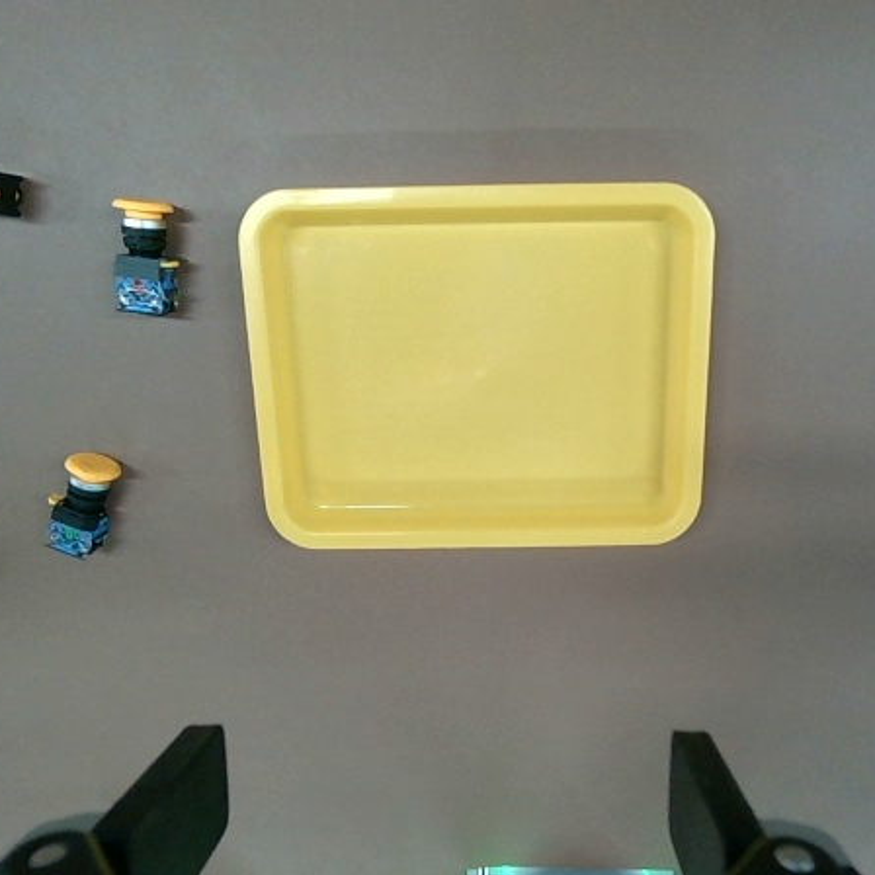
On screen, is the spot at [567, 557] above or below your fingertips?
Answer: above
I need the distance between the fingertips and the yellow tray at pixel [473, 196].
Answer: 44.6 cm
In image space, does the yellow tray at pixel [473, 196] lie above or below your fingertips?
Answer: above
